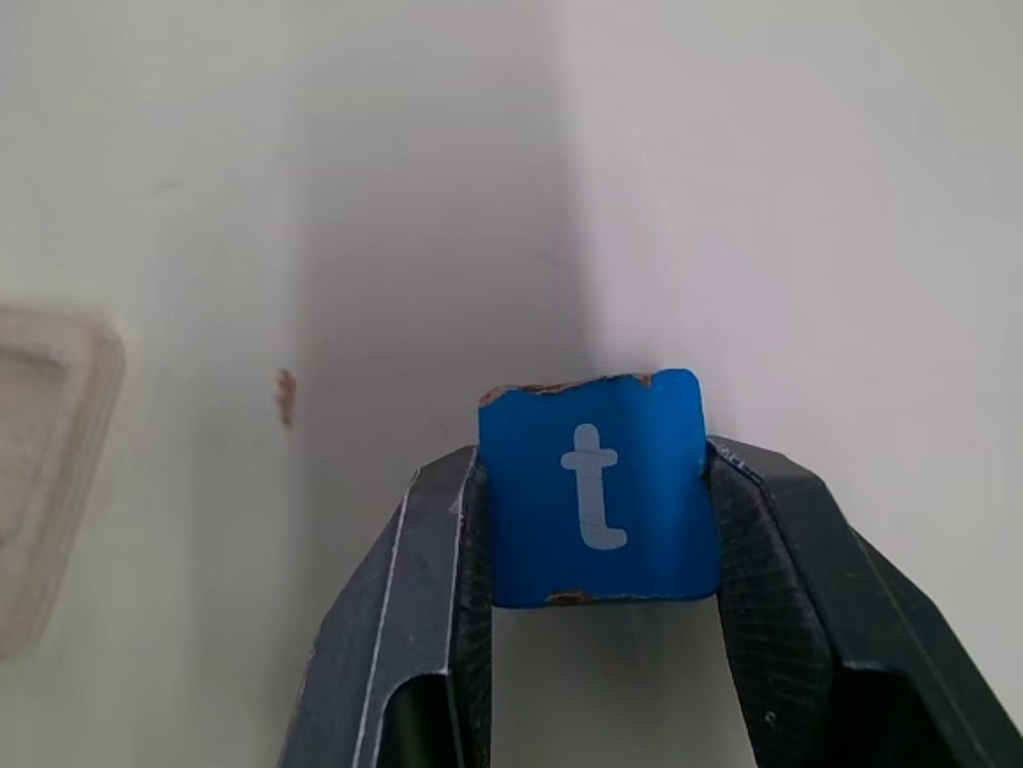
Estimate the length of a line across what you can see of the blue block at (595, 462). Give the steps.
True size ≈ 3.0 cm
Edges: (588, 382), (608, 599)
Apparent size = √((608 - 588)² + (599 - 382)²) = 218 px
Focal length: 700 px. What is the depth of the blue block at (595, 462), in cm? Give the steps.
Distance = focal length · true size / apparent size = 700 · 3.0 / 218 = 9.6 cm
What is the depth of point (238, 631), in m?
0.111
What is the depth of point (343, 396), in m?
0.120
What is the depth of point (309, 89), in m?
0.138
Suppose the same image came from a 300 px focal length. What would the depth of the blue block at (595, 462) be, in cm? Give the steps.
Distance = focal length · true size / apparent size = 300 · 3.0 / 218 = 4.1 cm
